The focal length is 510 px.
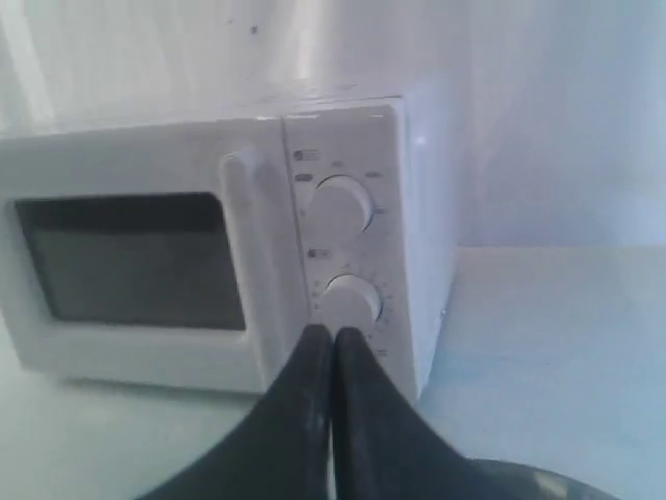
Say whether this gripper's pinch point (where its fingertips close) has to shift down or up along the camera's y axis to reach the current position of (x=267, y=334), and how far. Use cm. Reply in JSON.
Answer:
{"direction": "down", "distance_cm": 5.4}

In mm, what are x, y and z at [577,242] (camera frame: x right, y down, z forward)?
(324, 18, 683)

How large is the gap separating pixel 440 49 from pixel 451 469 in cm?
63.6

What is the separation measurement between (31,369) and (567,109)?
67.6 cm

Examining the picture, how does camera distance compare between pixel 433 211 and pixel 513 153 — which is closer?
pixel 433 211

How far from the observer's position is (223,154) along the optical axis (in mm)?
372

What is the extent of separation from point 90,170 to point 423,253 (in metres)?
0.282

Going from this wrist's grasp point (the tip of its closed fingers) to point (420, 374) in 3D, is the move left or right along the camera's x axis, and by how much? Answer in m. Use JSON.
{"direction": "right", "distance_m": 0.074}

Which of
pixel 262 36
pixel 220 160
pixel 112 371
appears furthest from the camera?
pixel 262 36

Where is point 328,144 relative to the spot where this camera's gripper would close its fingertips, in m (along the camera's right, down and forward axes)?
(-0.002, -0.089, 0.225)

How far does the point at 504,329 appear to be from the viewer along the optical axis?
1.734ft

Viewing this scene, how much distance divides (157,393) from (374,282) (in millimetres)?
282

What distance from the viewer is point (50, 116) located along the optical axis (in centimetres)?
93.0

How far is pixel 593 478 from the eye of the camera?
0.342m

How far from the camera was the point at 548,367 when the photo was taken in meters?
0.460

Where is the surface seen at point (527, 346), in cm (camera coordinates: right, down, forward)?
(18.7, 11.3, 49.5)

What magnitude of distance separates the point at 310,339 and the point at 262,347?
12.82 inches

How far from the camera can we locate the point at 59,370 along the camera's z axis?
54.4cm

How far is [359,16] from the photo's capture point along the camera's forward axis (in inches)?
26.00

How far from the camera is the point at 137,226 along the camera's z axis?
1.458 ft

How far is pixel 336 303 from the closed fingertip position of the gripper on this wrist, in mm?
259

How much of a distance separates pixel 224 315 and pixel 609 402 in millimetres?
320

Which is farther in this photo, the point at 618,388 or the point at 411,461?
the point at 618,388

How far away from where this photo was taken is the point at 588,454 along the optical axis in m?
0.361

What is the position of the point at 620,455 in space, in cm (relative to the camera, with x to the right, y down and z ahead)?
(19.9, 15.6, 35.5)

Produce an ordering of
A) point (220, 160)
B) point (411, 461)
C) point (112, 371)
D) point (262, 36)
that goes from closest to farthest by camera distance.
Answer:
point (411, 461) → point (220, 160) → point (112, 371) → point (262, 36)
